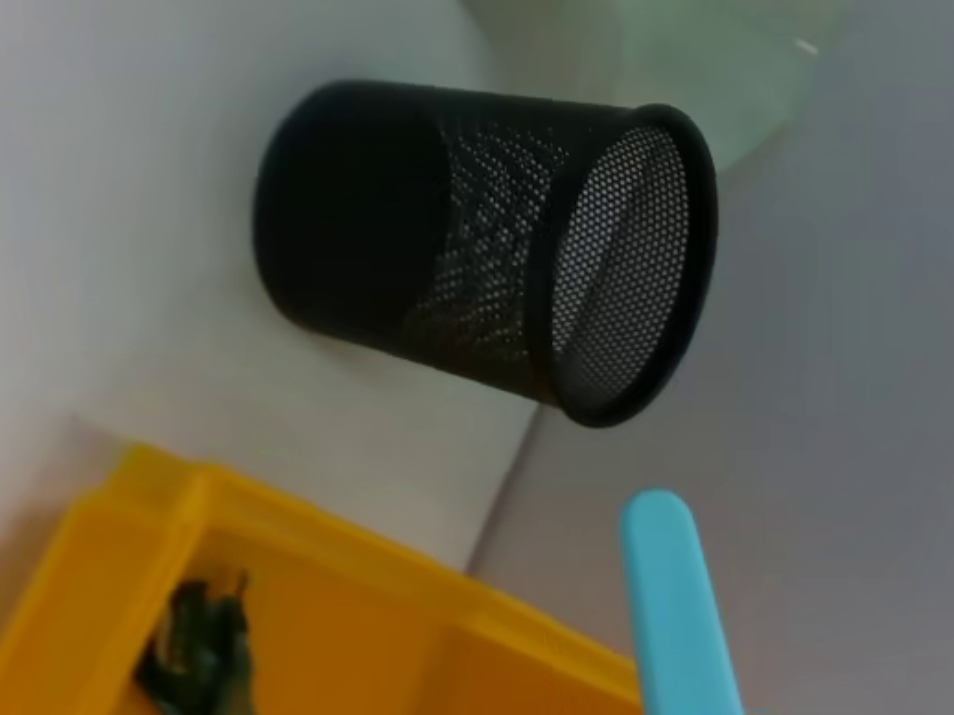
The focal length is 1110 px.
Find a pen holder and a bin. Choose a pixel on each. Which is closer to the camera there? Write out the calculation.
Pen holder: pixel (490, 251), depth ≈ 26.7 cm
Bin: pixel (308, 621), depth ≈ 36.9 cm
Comparison: 26.7 < 36.9
Closer to the camera: pen holder
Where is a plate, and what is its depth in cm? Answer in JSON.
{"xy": [767, 11], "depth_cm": 44.3}
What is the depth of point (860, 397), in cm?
39.0
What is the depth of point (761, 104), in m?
0.439
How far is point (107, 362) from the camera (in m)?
0.287
